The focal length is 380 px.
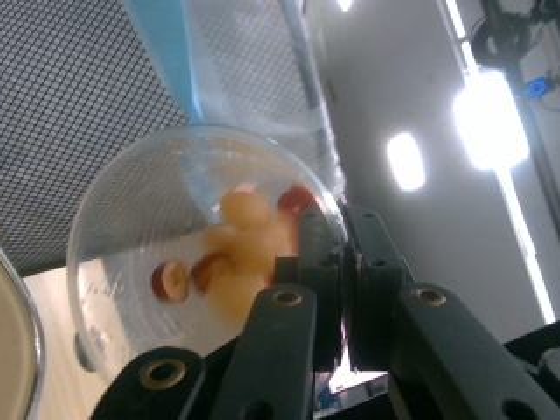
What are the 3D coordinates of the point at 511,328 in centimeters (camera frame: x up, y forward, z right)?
(-86.0, 266.8, 168.7)

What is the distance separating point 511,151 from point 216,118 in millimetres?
2648

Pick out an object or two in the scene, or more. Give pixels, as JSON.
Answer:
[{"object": "cup wall", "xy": [191, 254]}]

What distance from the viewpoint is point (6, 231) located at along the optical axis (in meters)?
0.224

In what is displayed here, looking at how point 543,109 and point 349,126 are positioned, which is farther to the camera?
point 349,126

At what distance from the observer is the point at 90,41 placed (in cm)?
18.9

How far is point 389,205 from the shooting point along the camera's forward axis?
311.8cm

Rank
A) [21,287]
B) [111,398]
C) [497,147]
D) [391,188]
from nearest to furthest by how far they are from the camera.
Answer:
[111,398] → [21,287] → [497,147] → [391,188]

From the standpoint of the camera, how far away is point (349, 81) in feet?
9.954

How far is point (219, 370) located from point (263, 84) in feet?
0.488

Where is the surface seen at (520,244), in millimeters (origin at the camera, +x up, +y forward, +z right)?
(-231, 2483, 1630)

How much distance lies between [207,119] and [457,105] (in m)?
2.676

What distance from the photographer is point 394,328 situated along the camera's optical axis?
0.073 metres

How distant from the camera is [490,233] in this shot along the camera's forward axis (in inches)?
102.77

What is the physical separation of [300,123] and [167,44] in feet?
0.229

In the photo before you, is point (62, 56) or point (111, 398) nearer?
point (111, 398)

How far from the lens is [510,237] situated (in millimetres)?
2518

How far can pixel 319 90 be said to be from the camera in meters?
0.191
